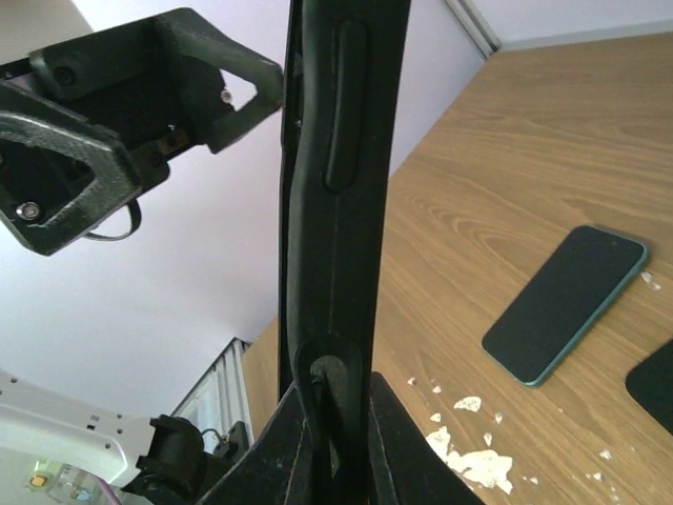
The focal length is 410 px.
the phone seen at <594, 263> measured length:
14.6 cm
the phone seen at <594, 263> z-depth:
34.3 cm
